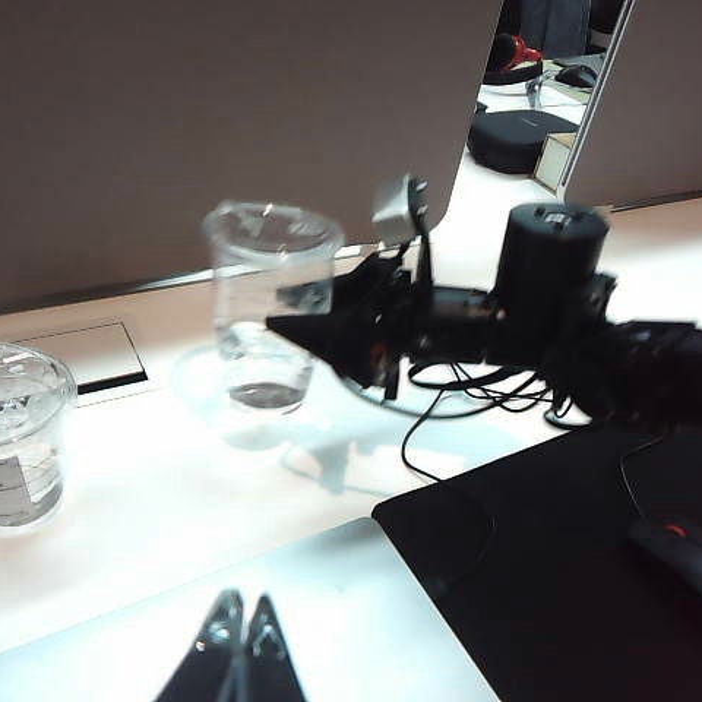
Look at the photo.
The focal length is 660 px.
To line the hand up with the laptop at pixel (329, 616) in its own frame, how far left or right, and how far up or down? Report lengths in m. Right by 0.018 m, down by 0.271 m.
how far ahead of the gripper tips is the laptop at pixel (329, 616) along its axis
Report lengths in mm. 224 mm.
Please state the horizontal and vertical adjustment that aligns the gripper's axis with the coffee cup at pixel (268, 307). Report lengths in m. Left by 0.024 m, down by 0.114 m.
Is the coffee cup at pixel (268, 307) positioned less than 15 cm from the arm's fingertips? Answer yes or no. No.
